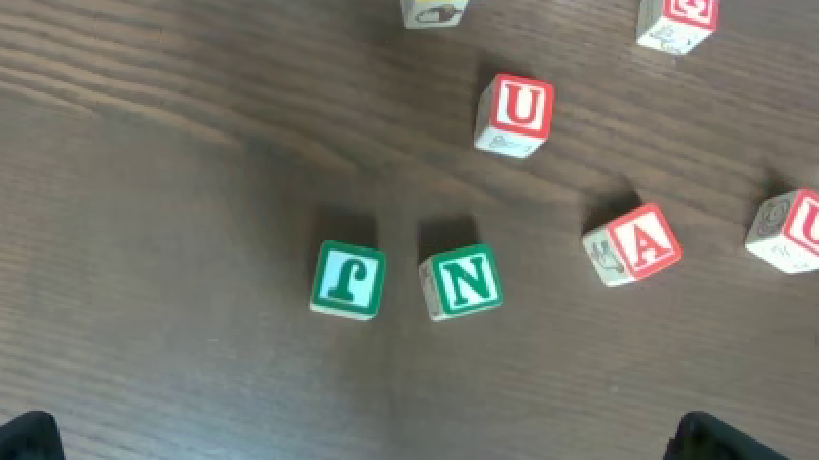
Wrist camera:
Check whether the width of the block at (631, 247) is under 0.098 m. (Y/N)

Y

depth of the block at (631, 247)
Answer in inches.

Roughly 12.6 in.

